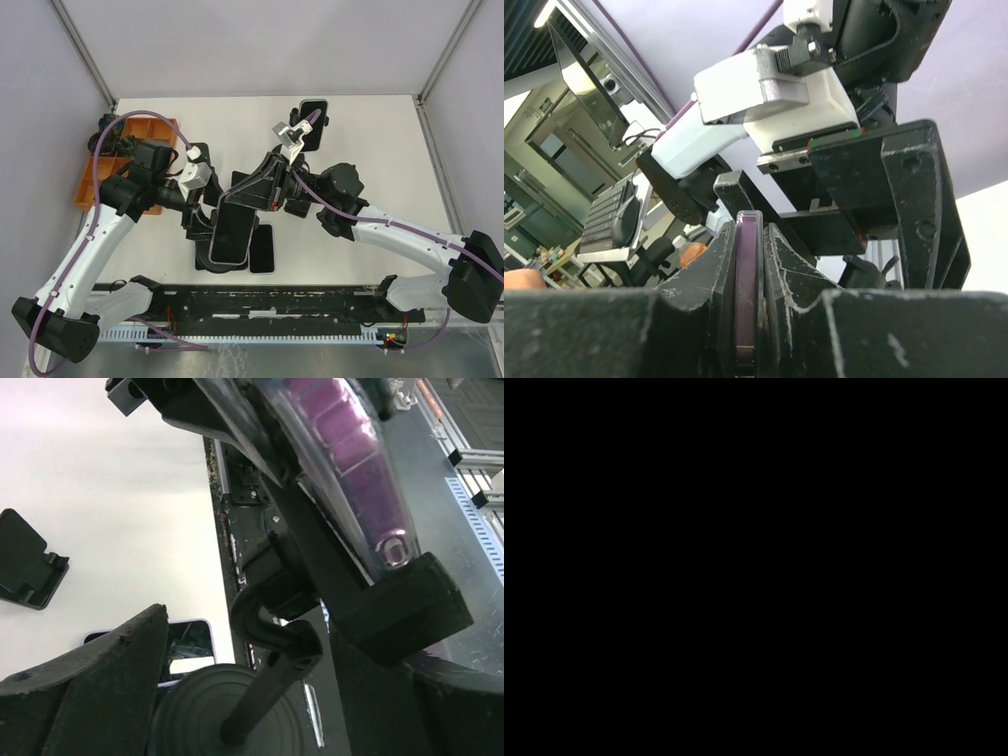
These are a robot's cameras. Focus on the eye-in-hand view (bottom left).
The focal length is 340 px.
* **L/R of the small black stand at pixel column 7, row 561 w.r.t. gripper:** Left
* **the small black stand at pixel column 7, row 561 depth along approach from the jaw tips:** 14.9 cm
